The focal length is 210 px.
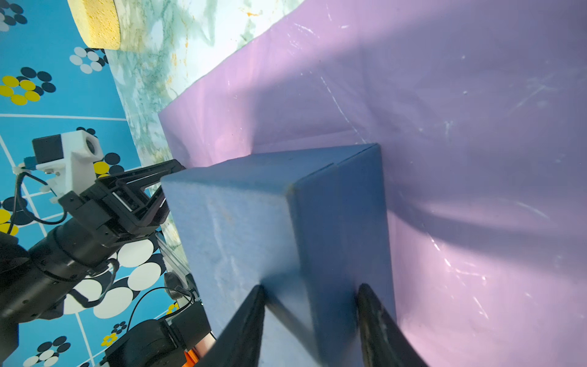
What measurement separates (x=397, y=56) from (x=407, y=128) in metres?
0.032

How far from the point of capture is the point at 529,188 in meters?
0.083

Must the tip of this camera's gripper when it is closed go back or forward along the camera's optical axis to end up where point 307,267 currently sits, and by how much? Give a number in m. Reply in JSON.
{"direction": "back", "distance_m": 0.027}

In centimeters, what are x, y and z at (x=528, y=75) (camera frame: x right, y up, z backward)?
(7.9, 3.5, -7.4)

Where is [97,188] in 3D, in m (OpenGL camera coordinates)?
(-0.236, -0.010, -0.225)

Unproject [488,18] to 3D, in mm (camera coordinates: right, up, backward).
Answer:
(67, 56, -76)

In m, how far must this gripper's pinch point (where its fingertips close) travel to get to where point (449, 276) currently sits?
0.079

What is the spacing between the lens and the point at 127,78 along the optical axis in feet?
1.180

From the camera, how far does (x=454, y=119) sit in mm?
91

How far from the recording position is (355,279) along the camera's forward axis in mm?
89

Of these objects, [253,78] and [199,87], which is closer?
[253,78]

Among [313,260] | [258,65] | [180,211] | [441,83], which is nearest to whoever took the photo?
[313,260]

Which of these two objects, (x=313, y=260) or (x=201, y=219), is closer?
(x=313, y=260)

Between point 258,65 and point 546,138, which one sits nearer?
point 546,138

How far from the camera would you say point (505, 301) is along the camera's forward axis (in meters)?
0.099

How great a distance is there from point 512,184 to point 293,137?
0.403ft

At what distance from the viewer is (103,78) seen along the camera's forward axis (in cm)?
45.7

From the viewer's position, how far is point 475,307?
10.8cm

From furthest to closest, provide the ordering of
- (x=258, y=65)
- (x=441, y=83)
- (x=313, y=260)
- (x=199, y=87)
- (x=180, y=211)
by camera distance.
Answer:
(x=199, y=87)
(x=258, y=65)
(x=180, y=211)
(x=441, y=83)
(x=313, y=260)

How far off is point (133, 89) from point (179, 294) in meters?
0.465

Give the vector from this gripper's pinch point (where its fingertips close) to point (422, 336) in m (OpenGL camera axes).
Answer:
(0.074, -0.047, -0.039)

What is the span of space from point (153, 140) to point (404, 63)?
1.400 ft

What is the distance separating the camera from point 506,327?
0.102 meters

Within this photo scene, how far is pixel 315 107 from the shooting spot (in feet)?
0.440

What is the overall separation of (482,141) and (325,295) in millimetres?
88

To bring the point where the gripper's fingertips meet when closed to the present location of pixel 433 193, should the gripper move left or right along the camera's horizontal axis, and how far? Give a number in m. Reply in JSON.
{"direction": "right", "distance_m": 0.064}

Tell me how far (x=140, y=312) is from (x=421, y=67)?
85.9cm
